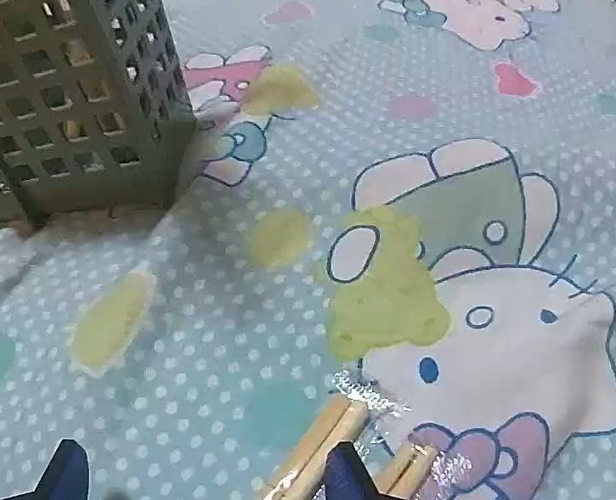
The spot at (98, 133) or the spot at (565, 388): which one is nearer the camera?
The spot at (565, 388).

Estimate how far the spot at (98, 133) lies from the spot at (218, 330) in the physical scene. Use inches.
3 inches.

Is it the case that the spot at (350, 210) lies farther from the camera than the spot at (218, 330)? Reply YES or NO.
YES.

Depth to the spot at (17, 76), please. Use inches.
6 inches.

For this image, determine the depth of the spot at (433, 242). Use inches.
6 inches.

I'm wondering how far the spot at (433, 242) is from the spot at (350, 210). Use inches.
1 inch.

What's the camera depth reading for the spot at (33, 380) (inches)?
6 inches.

